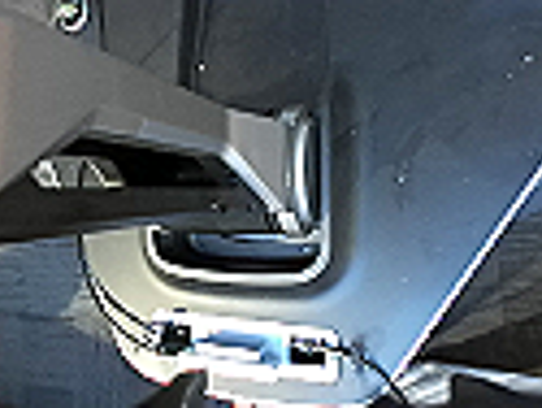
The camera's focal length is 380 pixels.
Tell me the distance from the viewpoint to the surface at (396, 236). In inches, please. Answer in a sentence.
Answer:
The camera is 14.8 in from the surface at (396, 236).
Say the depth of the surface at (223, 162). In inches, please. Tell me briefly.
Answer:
Depth: 10.2 in.
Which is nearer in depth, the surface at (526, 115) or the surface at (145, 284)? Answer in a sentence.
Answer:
That's the surface at (526, 115).
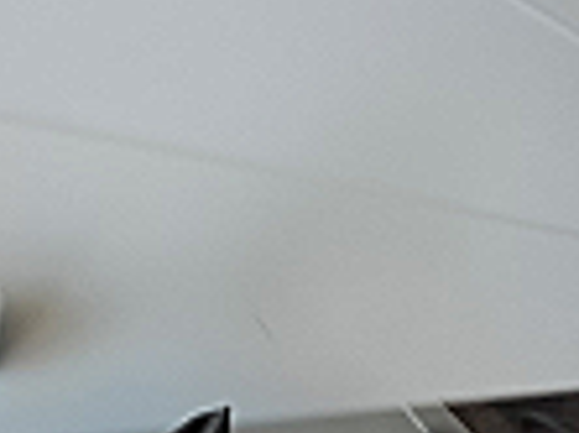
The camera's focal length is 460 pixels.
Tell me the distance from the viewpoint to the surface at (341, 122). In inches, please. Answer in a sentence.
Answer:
The camera is 13.8 in from the surface at (341, 122).
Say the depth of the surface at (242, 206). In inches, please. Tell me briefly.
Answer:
Depth: 11.5 in.
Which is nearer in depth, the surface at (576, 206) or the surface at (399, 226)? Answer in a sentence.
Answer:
That's the surface at (399, 226).
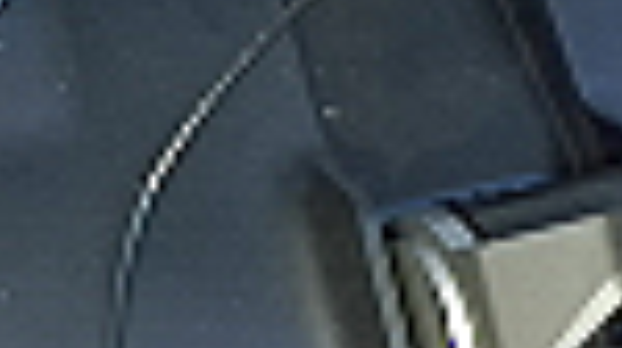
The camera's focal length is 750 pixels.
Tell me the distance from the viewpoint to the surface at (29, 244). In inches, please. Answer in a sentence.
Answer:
The camera is 15.6 in from the surface at (29, 244).
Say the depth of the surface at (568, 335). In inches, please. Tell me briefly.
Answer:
Depth: 11.4 in.
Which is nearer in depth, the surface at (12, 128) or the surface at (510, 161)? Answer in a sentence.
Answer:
That's the surface at (12, 128).
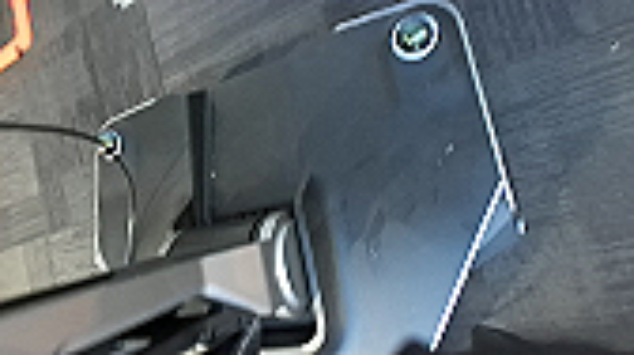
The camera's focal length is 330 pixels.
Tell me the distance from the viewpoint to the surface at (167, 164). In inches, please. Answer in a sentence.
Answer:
The camera is 21.6 in from the surface at (167, 164).
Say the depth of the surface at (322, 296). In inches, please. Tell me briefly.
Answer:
Depth: 15.6 in.
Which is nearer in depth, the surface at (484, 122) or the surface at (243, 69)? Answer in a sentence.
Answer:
That's the surface at (484, 122).
